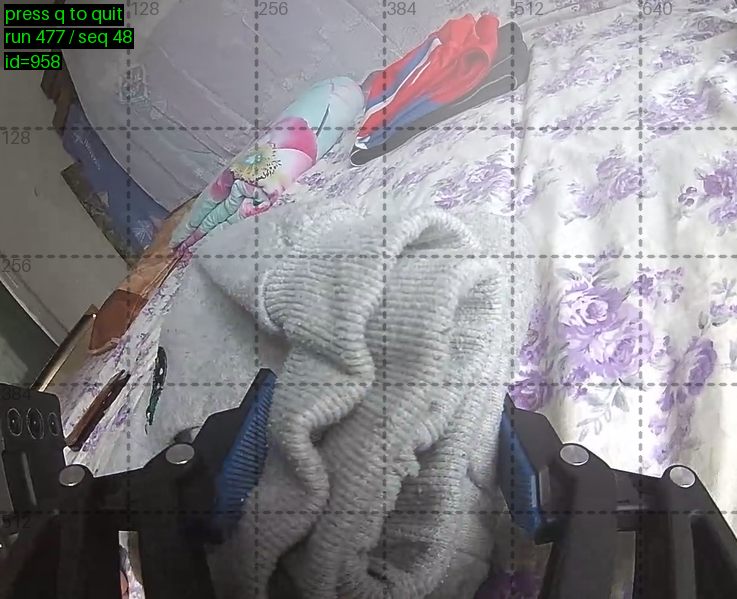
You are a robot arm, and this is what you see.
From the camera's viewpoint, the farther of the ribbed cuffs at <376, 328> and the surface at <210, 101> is the surface at <210, 101>.
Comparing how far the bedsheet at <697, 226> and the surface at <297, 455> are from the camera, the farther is the bedsheet at <697, 226>.
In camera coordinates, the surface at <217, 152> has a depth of 110.5 cm.
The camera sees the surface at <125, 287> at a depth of 86.4 cm.
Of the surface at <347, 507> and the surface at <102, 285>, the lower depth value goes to the surface at <347, 507>.
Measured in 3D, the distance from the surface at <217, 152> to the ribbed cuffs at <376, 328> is 120.9 cm.
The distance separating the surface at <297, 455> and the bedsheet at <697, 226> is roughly 16.2 cm.
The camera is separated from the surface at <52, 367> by 136.6 cm.
